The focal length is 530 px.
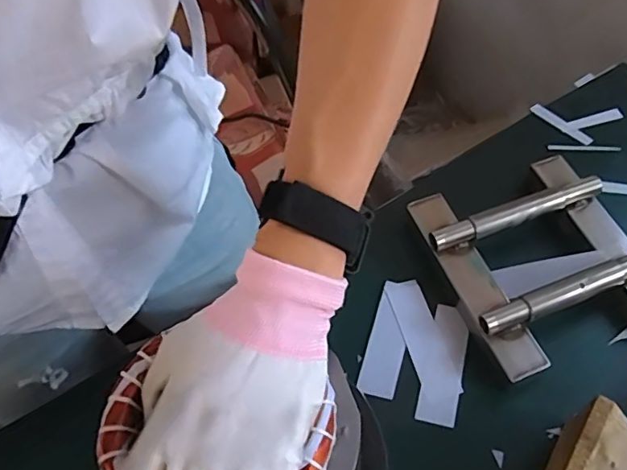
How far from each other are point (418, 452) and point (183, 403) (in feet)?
0.725

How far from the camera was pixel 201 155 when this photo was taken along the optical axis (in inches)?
17.85

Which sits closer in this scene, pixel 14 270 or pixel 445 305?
pixel 14 270

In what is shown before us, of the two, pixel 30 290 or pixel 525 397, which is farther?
pixel 525 397

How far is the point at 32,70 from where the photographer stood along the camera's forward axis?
248 millimetres

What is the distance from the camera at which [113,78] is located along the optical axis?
11.96 inches

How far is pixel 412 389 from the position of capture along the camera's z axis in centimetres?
43.4

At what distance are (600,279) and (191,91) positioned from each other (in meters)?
0.365

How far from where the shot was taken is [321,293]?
0.281 metres

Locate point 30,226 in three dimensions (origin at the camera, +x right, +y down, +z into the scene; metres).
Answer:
(-0.166, -0.003, 0.342)

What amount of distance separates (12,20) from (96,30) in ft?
0.106

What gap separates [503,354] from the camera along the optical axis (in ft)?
1.372

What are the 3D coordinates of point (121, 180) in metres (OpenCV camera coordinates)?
(-0.124, -0.033, 0.376)

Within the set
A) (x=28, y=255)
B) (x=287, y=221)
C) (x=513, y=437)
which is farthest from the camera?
(x=513, y=437)

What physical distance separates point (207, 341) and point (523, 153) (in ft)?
1.486

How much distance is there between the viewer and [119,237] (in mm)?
390

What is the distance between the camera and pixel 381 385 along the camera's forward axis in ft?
1.445

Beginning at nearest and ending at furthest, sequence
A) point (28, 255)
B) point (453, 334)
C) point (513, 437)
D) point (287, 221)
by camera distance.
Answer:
point (287, 221) < point (28, 255) < point (513, 437) < point (453, 334)

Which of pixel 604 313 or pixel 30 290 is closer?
pixel 30 290

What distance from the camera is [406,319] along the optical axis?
18.46 inches

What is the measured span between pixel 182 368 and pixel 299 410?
6.4 centimetres

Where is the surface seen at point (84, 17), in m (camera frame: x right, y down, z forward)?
(-0.091, -0.087, 0.240)

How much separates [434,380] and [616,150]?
0.342 meters
